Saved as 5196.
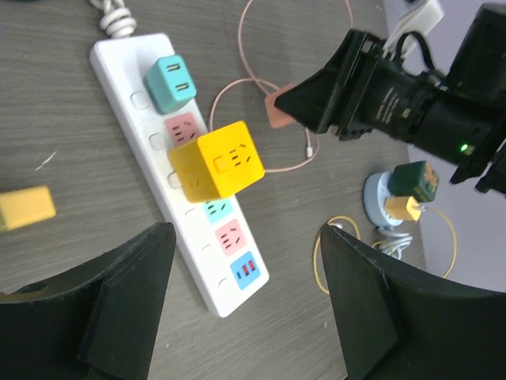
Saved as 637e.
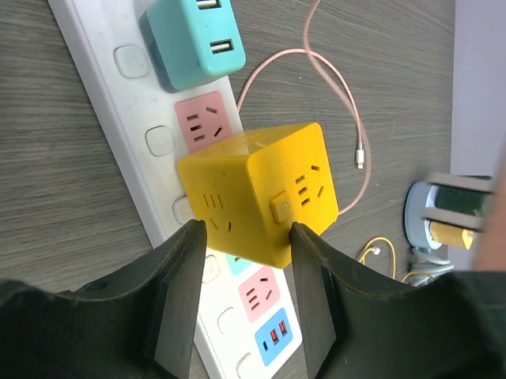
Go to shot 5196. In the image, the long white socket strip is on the left.
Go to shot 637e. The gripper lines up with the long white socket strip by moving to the left.
